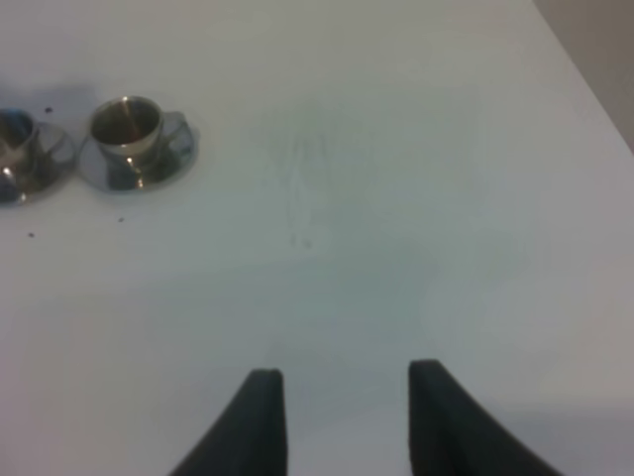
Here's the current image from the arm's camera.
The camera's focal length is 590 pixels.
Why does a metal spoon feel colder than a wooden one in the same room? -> Metal conducts heat away from your hand faster than wood does.
What's the camera depth reading for point x=330, y=60? I need it in centimeters. Round it. -> Approximately 57 centimetres.
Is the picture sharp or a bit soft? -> The picture is a bit soft, with little fine detail.
Report the depth difference of point x=569, y=48 with respect to point x=525, y=145. I need it in centimeters. Round it. -> Approximately 8 centimetres.
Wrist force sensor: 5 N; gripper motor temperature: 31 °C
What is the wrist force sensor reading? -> The wrist force sensor reads 5 N.
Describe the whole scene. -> A camera looks down on a pale, shiny tabletop that is mostly empty. Two metallic-looking cups on saucers sit near the upper left, one of them cut off by the edge of the photo. Two dark gripper fingers reach in from the bottom.
What's the spatial distance between the spot @ x=127, y=125 and point x=144, y=51? I need it in centimeters. Round it. -> Approximately 14 centimetres.
Depth-wise, the spot @ x=127, y=125 or point x=144, y=51: which comes first? -> The spot @ x=127, y=125.
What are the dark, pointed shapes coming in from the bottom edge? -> The gripper's fingers
